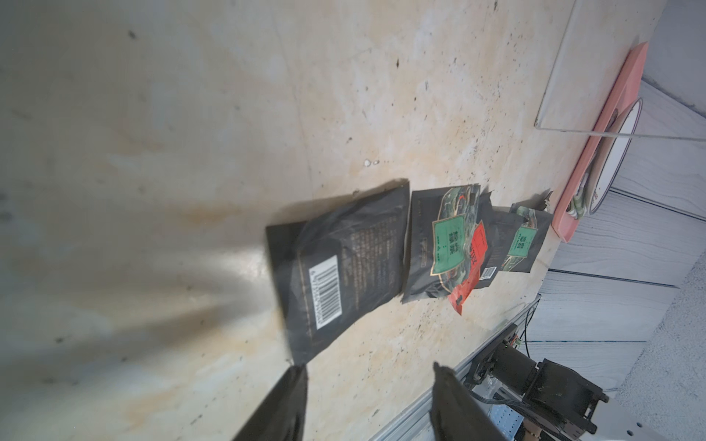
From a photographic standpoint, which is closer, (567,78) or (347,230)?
(347,230)

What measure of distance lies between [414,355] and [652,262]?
632 millimetres

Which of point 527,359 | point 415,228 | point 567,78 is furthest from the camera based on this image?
point 527,359

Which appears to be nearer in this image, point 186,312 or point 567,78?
point 186,312

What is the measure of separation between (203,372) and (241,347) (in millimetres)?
15

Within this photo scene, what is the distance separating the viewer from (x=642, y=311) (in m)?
0.536

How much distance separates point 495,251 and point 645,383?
622mm

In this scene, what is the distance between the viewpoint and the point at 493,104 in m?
0.178

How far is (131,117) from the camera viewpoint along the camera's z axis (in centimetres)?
6.4

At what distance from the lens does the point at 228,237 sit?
0.089 metres

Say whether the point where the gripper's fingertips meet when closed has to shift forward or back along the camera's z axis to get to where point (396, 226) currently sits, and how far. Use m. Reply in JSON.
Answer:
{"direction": "forward", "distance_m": 0.052}

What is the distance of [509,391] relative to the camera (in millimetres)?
448

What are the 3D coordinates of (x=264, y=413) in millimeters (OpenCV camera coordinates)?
(-28, 49, 71)

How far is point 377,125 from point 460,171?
0.299 ft

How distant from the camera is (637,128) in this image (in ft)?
1.697

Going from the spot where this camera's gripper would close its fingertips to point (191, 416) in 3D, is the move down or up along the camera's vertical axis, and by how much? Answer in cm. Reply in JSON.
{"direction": "down", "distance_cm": 2.1}

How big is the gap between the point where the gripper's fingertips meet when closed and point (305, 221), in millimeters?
61

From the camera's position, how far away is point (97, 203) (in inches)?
2.56

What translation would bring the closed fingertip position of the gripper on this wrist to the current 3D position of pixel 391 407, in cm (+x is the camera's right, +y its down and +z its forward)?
(2.9, 11.1, 15.1)

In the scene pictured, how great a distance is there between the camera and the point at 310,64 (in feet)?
0.287

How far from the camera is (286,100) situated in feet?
0.285

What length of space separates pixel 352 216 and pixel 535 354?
2.653 feet

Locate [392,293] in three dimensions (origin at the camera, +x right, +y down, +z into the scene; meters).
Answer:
(0.021, 0.038, 0.169)

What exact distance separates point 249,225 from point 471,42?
15.1cm

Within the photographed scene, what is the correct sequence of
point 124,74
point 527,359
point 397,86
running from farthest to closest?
point 527,359, point 397,86, point 124,74

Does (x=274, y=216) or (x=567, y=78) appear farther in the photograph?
(x=567, y=78)

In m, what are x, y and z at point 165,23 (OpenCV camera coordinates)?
(-0.049, -0.049, 0.062)
